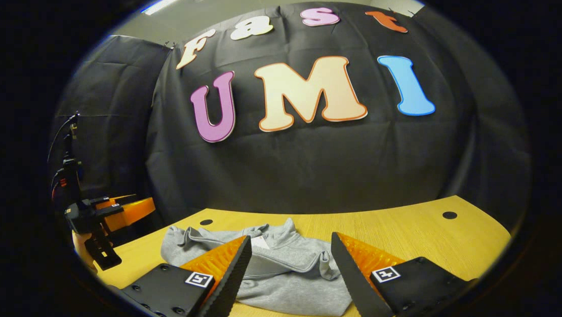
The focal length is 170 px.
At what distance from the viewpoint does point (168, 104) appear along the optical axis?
748mm

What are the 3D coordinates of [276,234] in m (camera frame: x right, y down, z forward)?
(-0.014, 0.234, 0.400)

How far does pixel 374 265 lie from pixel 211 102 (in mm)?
790

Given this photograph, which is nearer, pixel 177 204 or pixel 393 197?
pixel 393 197

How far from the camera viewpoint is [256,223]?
549mm

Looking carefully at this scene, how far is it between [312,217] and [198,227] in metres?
0.45

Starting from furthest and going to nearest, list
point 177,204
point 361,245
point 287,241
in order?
point 177,204, point 287,241, point 361,245

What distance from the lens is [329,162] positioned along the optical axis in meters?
0.53

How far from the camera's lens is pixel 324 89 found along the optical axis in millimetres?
505

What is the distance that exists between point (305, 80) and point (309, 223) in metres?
0.56

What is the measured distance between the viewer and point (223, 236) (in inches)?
17.15

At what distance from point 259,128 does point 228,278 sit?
1.862 ft

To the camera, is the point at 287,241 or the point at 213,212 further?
the point at 213,212

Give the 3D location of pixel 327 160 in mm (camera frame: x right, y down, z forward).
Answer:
(156, 7, 527)

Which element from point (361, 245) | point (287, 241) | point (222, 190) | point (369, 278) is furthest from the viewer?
point (222, 190)

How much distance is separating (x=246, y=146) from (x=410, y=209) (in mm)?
667

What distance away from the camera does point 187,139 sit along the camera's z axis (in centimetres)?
72.4

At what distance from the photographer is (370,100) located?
17.94 inches

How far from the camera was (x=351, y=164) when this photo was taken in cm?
50.2

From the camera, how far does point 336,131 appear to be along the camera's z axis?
50.7cm

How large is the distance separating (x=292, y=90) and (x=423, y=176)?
0.59m

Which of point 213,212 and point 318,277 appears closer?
point 318,277

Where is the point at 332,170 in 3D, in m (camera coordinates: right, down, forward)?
(0.173, 0.043, 0.525)
